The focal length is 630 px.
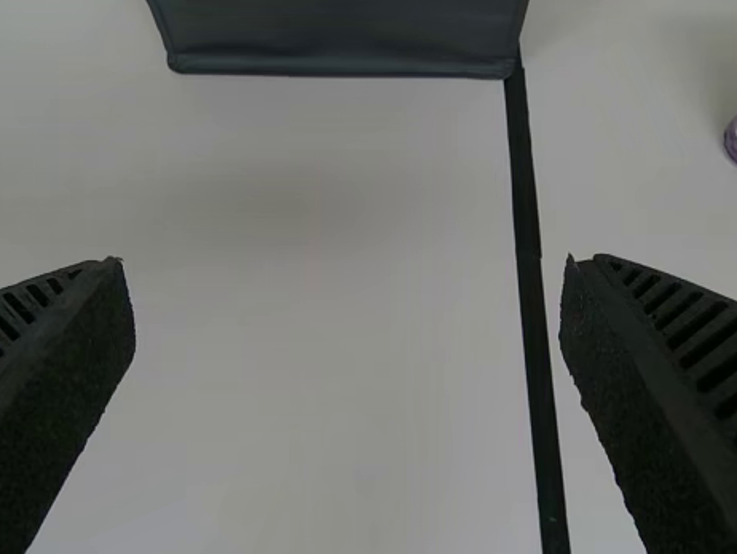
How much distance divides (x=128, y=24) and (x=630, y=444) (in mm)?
588

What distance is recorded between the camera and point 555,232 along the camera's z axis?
47.2 centimetres

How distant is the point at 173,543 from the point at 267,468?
7.0 cm

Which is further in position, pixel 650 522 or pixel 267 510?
pixel 267 510

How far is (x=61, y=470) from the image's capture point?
3.60 inches

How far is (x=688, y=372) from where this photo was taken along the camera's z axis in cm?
8.1

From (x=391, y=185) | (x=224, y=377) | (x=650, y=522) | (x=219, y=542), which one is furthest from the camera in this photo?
(x=391, y=185)

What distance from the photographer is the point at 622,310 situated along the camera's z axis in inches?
3.67

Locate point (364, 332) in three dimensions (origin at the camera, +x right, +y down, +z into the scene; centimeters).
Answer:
(-0.3, 3.9, 44.6)

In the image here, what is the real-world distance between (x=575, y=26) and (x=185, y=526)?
1.663 ft

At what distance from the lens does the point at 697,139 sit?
501 mm

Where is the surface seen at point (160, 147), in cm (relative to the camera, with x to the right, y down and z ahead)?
(-16.8, -10.5, 50.6)

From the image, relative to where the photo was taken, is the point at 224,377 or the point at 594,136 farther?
the point at 594,136

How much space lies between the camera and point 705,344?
84mm

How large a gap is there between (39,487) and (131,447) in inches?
14.31

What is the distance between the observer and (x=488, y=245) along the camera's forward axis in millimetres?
470

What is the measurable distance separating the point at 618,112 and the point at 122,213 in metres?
0.410

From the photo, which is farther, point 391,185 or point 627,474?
point 391,185

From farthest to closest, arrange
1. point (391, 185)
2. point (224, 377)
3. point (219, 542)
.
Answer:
point (391, 185) > point (224, 377) > point (219, 542)

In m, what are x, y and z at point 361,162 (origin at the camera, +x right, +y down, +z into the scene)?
(-0.006, -0.092, 0.498)

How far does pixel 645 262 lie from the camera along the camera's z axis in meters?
0.465

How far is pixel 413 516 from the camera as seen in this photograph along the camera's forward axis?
0.402m

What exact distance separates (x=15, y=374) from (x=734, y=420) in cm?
8.9
